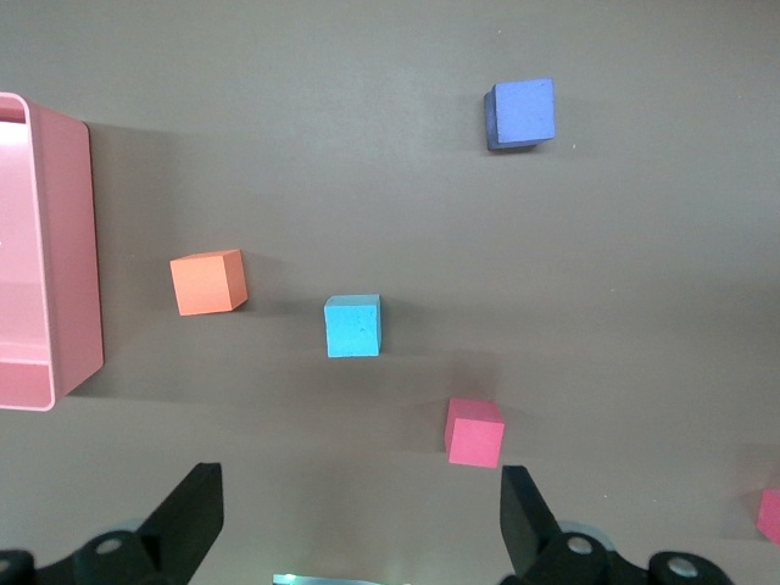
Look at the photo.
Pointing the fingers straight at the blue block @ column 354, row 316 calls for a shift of 3.4 centimeters to the left and 1.1 centimeters up.
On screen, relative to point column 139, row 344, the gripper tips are lower.
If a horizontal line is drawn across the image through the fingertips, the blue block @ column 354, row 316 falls above it.
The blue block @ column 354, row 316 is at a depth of 52.0 centimeters.
